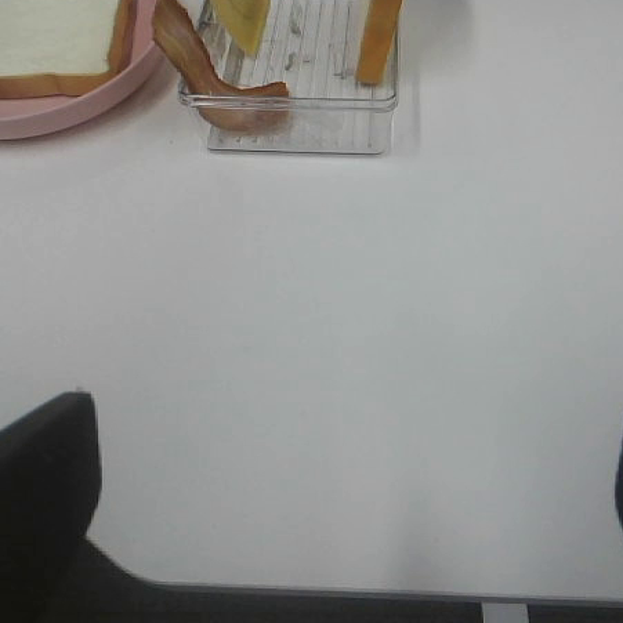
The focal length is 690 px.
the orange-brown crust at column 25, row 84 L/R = left
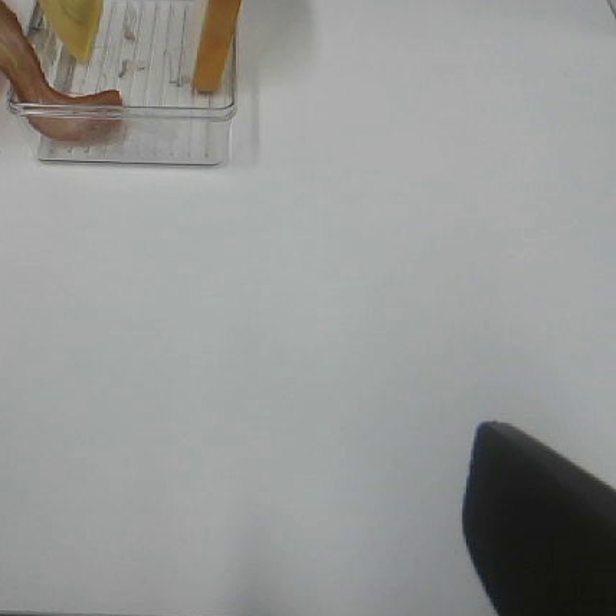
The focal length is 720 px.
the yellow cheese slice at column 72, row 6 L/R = left
